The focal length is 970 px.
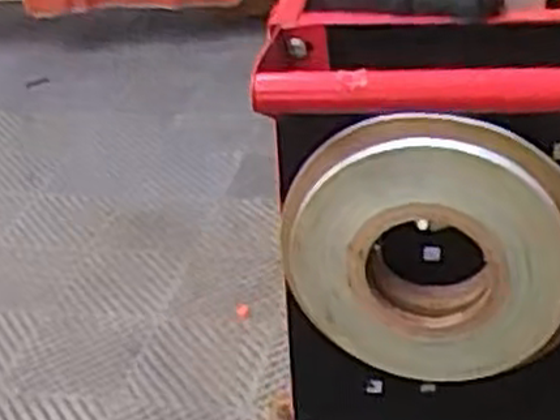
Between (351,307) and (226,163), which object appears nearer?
(351,307)

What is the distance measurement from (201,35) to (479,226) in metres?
2.221

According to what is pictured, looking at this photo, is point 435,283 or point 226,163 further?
point 226,163

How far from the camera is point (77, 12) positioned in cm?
244.4

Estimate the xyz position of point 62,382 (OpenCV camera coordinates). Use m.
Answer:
(-0.325, 0.258, 1.446)

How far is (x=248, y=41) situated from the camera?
8.745ft

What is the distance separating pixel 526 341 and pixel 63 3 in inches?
80.67

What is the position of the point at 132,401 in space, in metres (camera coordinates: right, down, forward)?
(-0.214, 0.277, 1.411)

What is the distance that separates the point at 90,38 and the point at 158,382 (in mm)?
1288

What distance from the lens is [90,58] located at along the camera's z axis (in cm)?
240.0

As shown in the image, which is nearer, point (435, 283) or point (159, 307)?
point (435, 283)

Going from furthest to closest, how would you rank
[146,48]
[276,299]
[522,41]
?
[146,48] > [276,299] > [522,41]

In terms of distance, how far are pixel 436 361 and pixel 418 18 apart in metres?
0.217

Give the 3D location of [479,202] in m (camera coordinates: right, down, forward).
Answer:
(0.116, -0.004, 0.563)

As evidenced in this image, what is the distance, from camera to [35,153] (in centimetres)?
205.7

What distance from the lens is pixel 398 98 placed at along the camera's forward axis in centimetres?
49.5

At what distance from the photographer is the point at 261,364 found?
143.8 centimetres

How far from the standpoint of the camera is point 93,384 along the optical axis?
1441mm

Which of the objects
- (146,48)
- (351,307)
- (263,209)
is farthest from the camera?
(146,48)

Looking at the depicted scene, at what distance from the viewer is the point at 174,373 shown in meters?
1.461

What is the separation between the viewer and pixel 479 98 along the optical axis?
0.487 m

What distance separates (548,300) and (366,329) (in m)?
0.113

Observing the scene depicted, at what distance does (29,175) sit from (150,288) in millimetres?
510
